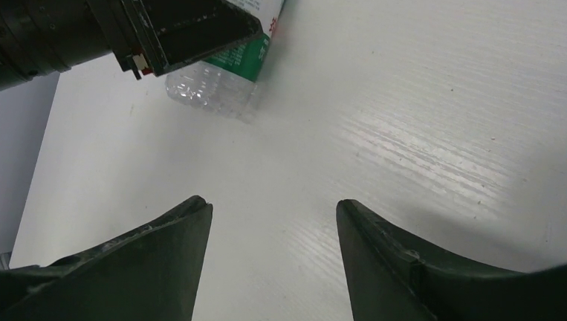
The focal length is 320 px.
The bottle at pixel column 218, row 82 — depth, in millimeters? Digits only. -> 248
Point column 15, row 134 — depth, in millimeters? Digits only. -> 575
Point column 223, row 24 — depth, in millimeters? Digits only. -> 219
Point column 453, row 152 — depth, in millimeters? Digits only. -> 186
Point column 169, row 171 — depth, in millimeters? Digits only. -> 339
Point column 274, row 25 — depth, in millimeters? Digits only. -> 261
